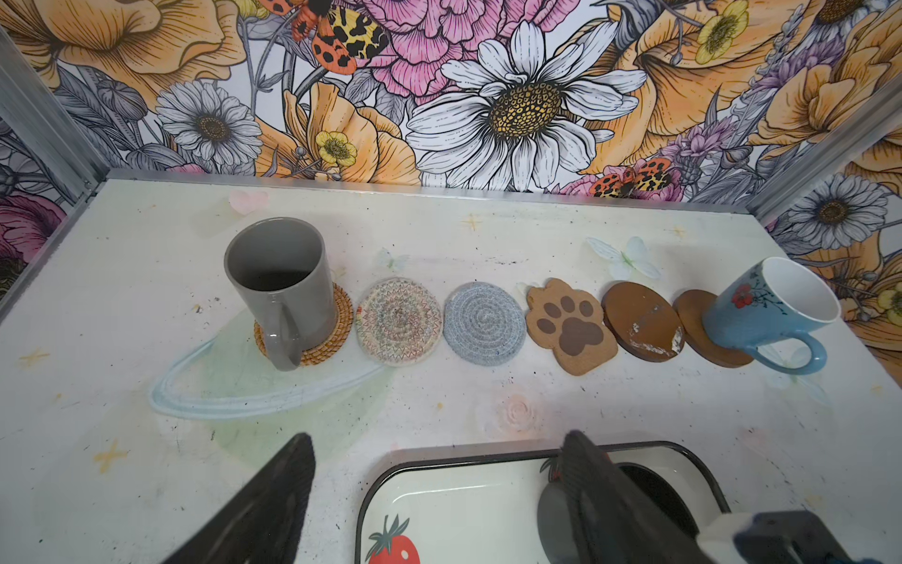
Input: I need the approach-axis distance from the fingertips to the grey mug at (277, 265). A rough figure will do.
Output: Still 0.23 m.
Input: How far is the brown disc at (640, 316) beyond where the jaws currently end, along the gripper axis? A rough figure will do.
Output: Close to 0.30 m.
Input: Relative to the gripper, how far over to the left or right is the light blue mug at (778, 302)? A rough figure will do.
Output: My estimate is 0.37 m to the right.
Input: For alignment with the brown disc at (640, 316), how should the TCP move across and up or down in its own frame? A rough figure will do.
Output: It's 0.28 m to the right and 0.16 m down in the gripper's frame.
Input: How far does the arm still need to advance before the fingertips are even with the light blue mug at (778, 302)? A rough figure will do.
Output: Looks like 0.23 m.
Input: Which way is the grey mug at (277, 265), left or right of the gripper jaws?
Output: Left, judging by the image.
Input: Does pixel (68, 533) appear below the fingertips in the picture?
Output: Yes.
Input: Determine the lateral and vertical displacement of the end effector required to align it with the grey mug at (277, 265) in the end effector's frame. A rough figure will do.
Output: The alignment correction needed for the grey mug at (277, 265) in the end effector's frame is 0.16 m to the left and 0.05 m down.
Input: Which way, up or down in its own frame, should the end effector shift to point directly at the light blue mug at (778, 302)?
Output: It's down.
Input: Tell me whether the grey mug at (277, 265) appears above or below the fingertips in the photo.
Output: In the photo, the grey mug at (277, 265) is above the fingertips.
